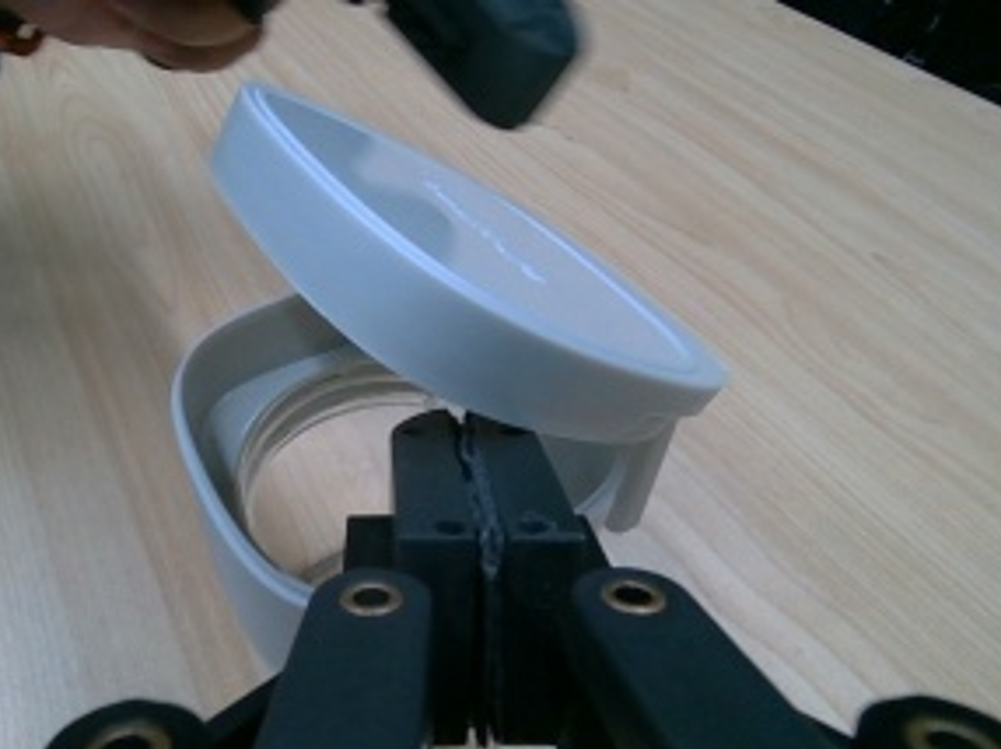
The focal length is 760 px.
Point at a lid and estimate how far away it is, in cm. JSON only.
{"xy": [355, 222], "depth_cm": 9.0}
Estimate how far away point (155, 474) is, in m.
0.258
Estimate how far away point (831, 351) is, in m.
0.305
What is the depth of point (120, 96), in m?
0.426
